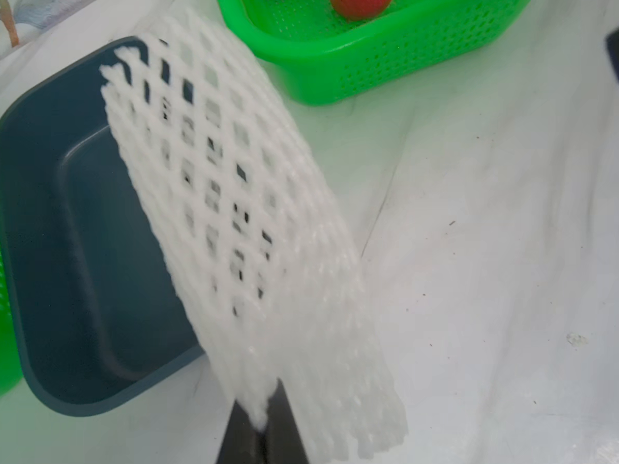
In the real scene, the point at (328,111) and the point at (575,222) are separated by 188 mm, point to point.
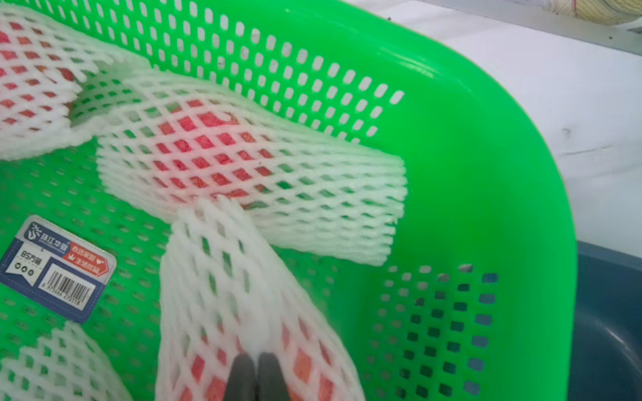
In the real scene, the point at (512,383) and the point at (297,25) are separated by 135 mm, point to point.
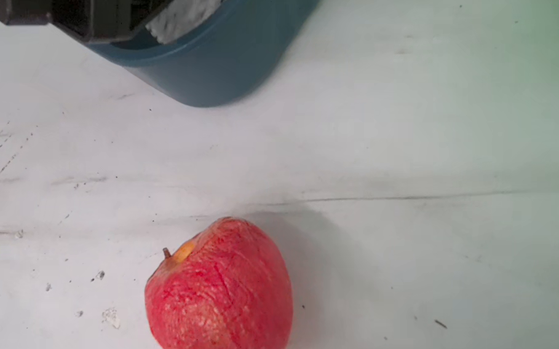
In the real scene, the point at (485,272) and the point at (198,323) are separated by 113 mm, point to point.
